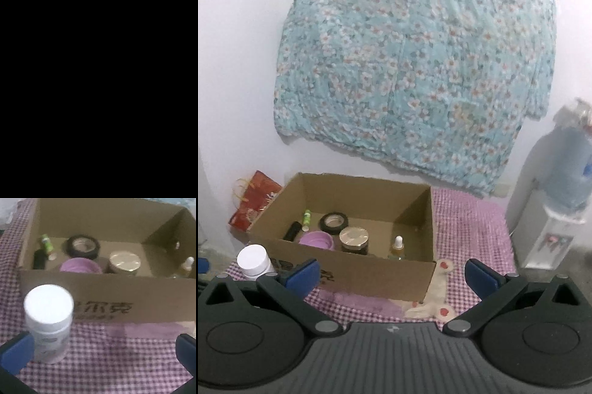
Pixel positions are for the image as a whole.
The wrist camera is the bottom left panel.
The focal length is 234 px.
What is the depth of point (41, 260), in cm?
39.9
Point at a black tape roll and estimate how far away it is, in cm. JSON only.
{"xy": [83, 246], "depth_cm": 45.9}
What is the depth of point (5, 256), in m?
0.405
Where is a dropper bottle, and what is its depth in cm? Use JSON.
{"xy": [187, 265], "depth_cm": 35.4}
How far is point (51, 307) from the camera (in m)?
0.228
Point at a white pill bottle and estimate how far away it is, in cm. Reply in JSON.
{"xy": [49, 324], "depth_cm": 21.7}
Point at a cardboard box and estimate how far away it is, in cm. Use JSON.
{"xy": [126, 299], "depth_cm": 30.9}
